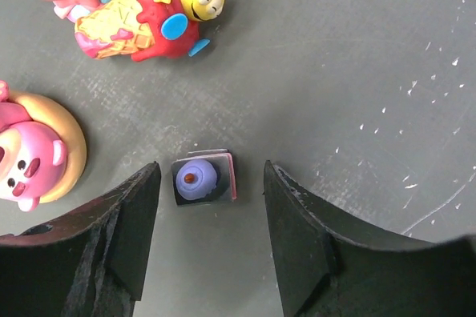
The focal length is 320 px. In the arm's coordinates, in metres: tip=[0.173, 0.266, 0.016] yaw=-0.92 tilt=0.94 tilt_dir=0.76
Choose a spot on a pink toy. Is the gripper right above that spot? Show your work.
Pink toy: pixel (24, 164)
Going straight down, the gripper lands at: (211, 170)
Error right in the picture ≈ -0.076 m
Error up in the picture ≈ 0.003 m
Picture right, in the arm's axes = (cos(yaw), sin(yaw)) = (cos(-0.92), sin(-0.92)) = (0.606, -0.796)
Picture up, in the arm's axes = (-sin(yaw), cos(yaw)) = (0.796, 0.606)
Move = error right × picture right + error up × picture up = -0.076 × (0.606, -0.796) + 0.003 × (0.796, 0.606) = (-0.044, 0.062) m
New position = tip + move = (0.173, 0.266) + (-0.044, 0.062) = (0.129, 0.328) m
Length of the move = √((-0.044)² + 0.062²) = 0.076 m
Lined up (within 0.02 m)? 0.076 ≥ 0.02, so no
